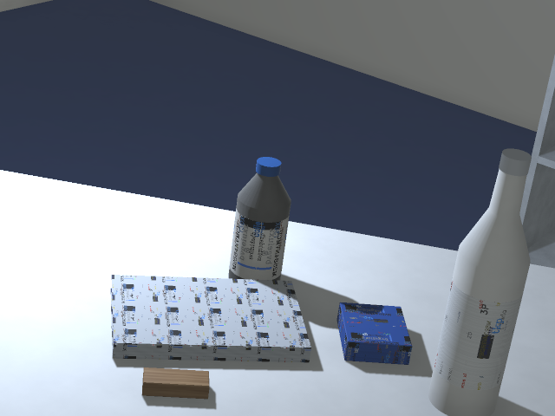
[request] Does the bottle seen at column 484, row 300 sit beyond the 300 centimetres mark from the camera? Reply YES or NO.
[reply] NO
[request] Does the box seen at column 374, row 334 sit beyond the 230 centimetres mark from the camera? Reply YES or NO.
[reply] NO
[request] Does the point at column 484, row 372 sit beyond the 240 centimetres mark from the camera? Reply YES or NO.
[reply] NO
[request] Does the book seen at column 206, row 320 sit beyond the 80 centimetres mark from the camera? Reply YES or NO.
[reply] YES
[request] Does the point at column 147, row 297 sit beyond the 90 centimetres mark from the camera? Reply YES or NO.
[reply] YES
